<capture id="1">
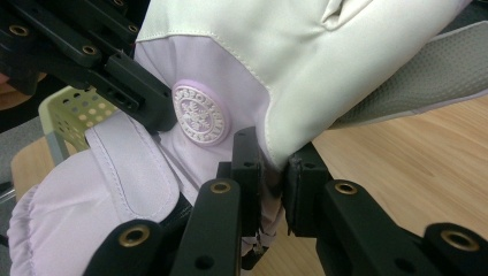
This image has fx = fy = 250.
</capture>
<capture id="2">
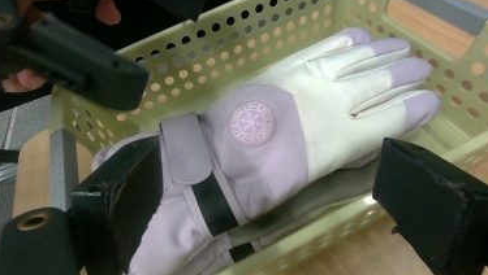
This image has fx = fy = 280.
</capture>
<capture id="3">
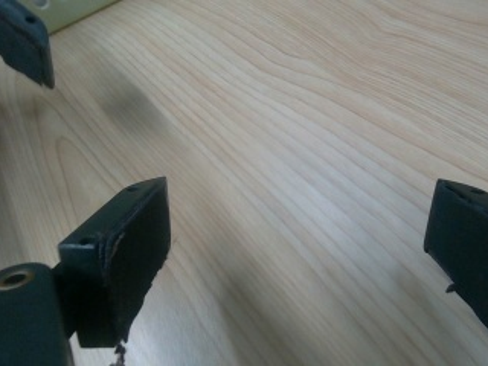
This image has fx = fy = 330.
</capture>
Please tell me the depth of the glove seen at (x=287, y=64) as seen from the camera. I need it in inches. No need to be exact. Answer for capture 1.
3 inches.
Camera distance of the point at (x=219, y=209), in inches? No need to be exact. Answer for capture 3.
6 inches.
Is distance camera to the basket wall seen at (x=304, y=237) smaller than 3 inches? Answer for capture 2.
No.
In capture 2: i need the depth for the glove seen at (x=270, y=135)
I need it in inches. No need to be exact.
7 inches.
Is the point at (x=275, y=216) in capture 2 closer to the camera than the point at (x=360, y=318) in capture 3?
No.
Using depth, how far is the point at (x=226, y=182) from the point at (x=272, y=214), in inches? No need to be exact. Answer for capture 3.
1 inch.
